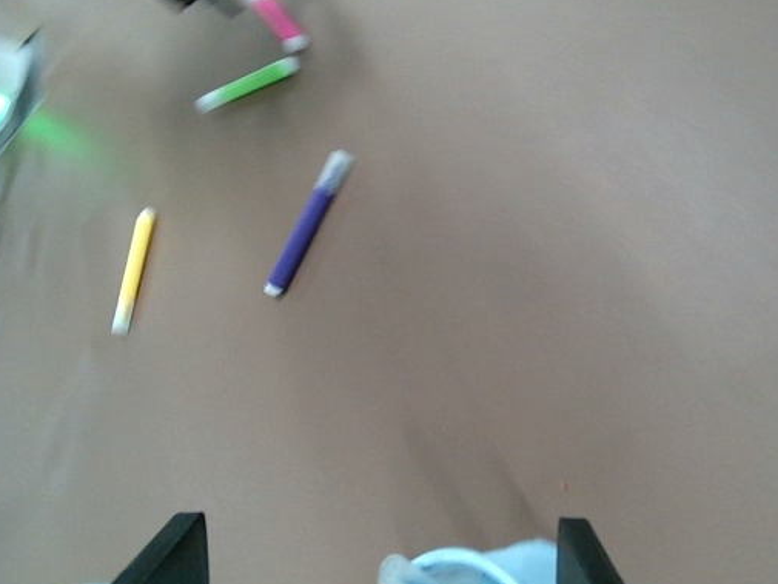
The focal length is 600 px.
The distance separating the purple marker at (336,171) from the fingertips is 38 centimeters.
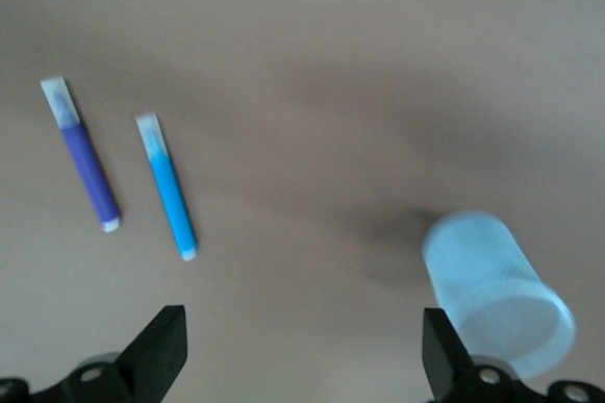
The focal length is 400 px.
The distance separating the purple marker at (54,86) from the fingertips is 28 centimeters.
